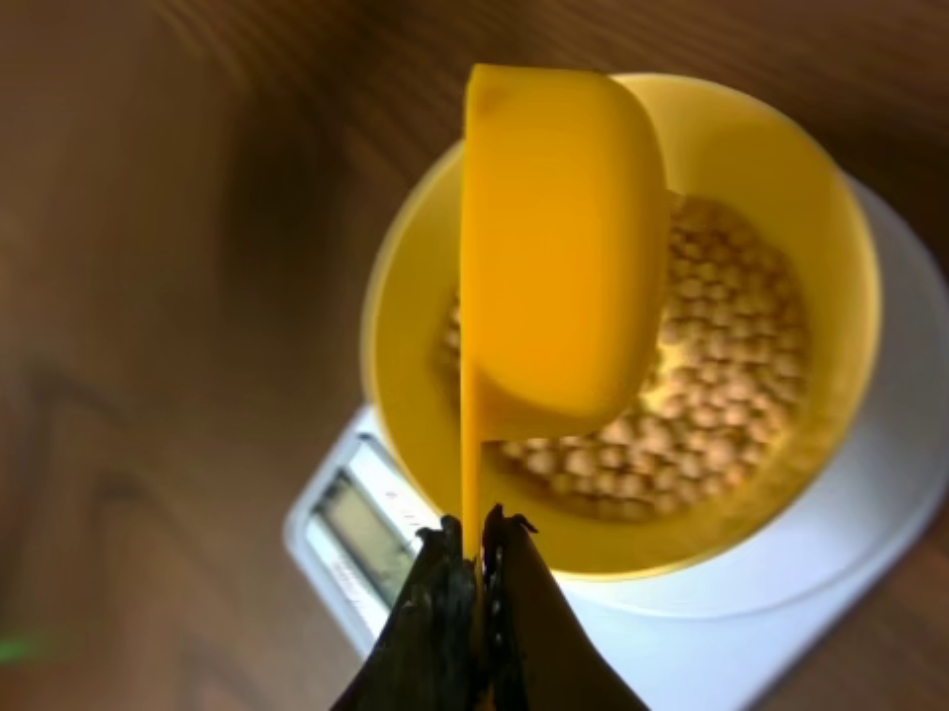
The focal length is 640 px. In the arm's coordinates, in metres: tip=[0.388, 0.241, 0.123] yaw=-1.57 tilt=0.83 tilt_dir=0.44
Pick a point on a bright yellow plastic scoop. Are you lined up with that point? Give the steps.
Bright yellow plastic scoop: pixel (560, 245)
Where the gripper would land if lowered straight down: (561, 576)
Gap right in the image: about 0.020 m
Gap up in the image: about 0.048 m
Image right, in the arm's axes = (cos(yaw), sin(yaw)) = (cos(-1.57), sin(-1.57)) = (0.001, -1.000)
Image up, in the arm's axes = (-sin(yaw), cos(yaw)) = (1.000, 0.001)
Move = gap right * image right + gap up * image up = 0.020 * (0.001, -1.000) + 0.048 * (1.000, 0.001) = (0.048, -0.020) m
Goal = tip + move = (0.388, 0.241) + (0.048, -0.020) = (0.436, 0.221) m
Length of the move = sqrt(0.048^2 + (-0.020)^2) = 0.052 m
Lined up (within 0.02 m)? 0.052 >= 0.02, so no
